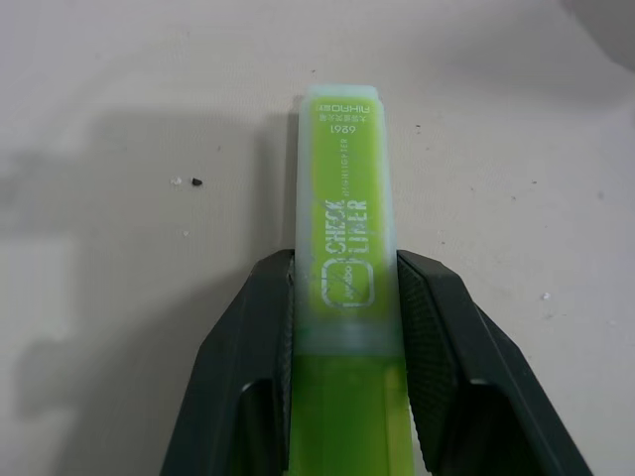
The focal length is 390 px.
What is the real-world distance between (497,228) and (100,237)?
110 millimetres

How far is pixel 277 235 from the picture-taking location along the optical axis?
0.101 meters

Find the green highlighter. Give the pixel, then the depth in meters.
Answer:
(344, 269), 0.092 meters

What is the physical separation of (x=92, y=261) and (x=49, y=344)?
0.071 ft

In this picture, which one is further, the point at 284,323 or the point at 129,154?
the point at 129,154

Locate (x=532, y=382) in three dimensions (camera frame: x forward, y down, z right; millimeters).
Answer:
(62, 23, 35)

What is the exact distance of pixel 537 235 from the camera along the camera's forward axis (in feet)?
0.379

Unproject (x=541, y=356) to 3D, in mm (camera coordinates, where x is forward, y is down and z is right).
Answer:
(101, 30, 58)

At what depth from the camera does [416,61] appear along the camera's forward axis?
13.1cm

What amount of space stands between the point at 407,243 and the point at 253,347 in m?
0.054

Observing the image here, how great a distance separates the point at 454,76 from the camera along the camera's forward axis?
0.436 feet

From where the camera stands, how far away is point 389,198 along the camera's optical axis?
0.344 feet

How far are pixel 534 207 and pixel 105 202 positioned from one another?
0.125 m

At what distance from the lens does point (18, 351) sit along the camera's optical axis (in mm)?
88

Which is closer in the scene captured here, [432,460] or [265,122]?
[432,460]

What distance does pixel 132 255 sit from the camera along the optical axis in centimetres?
10.1

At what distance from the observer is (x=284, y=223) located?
0.337ft

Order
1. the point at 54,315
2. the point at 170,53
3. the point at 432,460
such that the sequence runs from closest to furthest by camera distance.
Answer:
the point at 432,460
the point at 54,315
the point at 170,53
